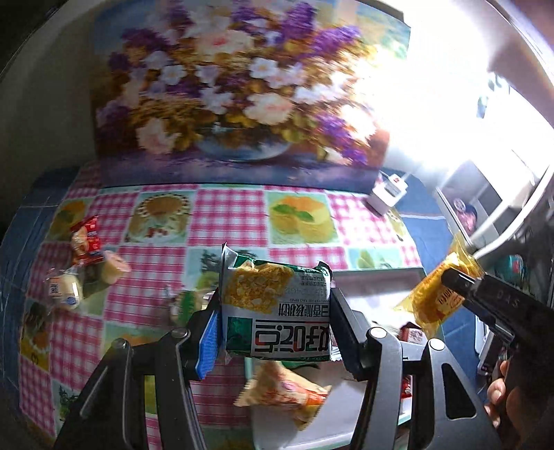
**Compute the norm of the vector from the counter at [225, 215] to the orange-and-cream wrapped snack at [284, 393]. Report lengths in centimetres. Roughly is fine. Number only.**
27

**Which of the green snack packet and the counter is at the front, depth-wise?**
green snack packet

**Width of the green snack packet please. Report lengths in centimetres. Roughly is fine. Number only.**
5

